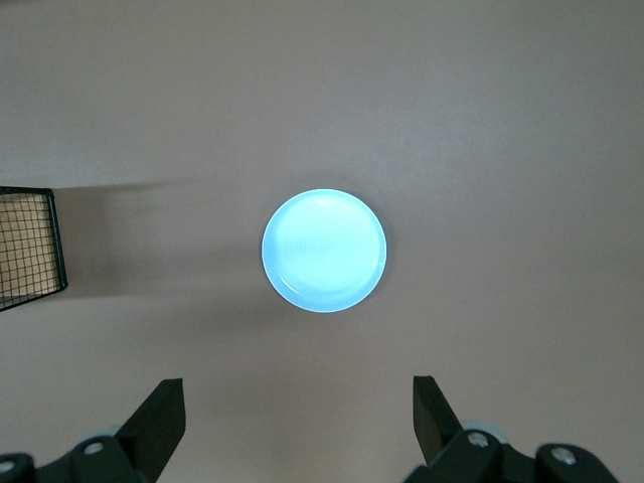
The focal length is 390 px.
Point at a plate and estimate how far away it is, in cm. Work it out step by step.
Pixel: (323, 244)
Opposite edges: (262, 251), (385, 251)
Size in the image = 385 − 262 = 123 px
Physical size ≈ 18.6 cm
Distance = focal length × physical size / size in the image = 390 × 18.6 / 123 = 59.0 cm
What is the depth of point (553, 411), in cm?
61.2
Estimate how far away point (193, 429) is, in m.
0.637
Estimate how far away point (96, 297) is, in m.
0.616
